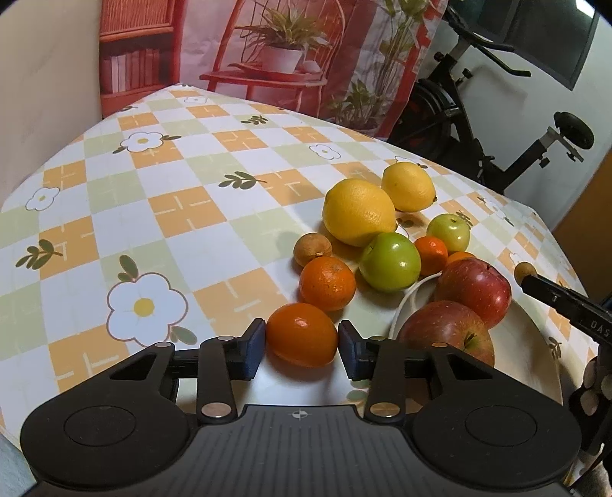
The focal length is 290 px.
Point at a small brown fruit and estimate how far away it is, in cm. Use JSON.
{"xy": [313, 246], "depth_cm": 20.8}
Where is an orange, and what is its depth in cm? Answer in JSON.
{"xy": [300, 333], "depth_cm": 13.7}
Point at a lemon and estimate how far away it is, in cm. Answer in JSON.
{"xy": [358, 211], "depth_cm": 22.0}
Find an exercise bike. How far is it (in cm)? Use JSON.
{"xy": [434, 108], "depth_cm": 112.3}
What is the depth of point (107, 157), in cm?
25.9
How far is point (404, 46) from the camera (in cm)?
90.0
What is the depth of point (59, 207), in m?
0.20
